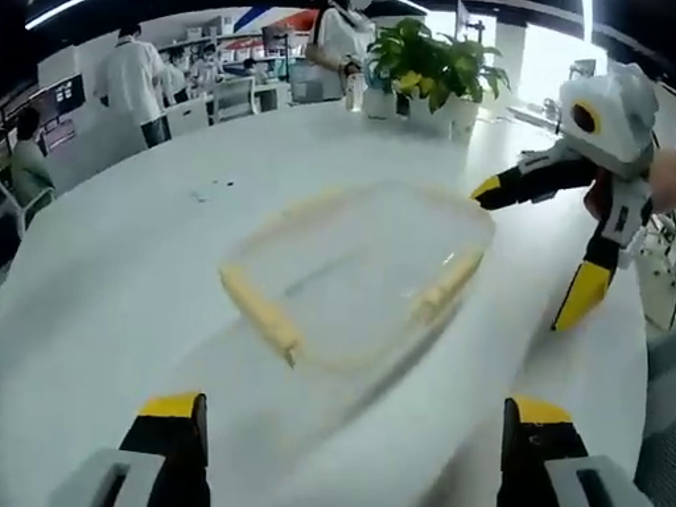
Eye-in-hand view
Give me the difference in range between the food container at (361, 271) and the yellow latches at (262, 314), the first being farther.
a) 13.4 cm b) 7.4 cm

a)

Not the pixel distance, the real one: how far is the yellow latches at (262, 314) from the food container at (361, 271)?
a) 21.8 cm b) 14.5 cm c) 32.7 cm

b)

Determine whether the surface at (405, 293) is located at a distance greater than 11 cm from the camera.
a) No b) Yes

b)

How far away from the viewer does the surface at (288, 425) sit?
a) 14.4 cm b) 25.2 cm c) 8.3 cm d) 43.9 cm

a)

Need to know the nearer one: the surface at (186, 226) or the surface at (317, 153).
a) the surface at (186, 226) b) the surface at (317, 153)

a)

What's the camera's distance to the surface at (169, 73)?
a) 171.1 cm b) 71.7 cm c) 264.3 cm d) 110.8 cm

c)

i need the depth for the surface at (244, 395)
a) 15.9 cm b) 7.3 cm

a)

